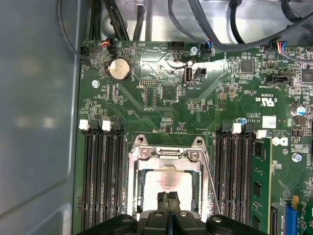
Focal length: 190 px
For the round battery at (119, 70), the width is 20 mm.
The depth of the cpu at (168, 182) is 177 mm.
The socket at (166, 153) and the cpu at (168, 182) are 27 mm apart.
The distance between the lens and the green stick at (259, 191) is 162 mm.
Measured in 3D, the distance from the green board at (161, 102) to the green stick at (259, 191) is 115 mm.
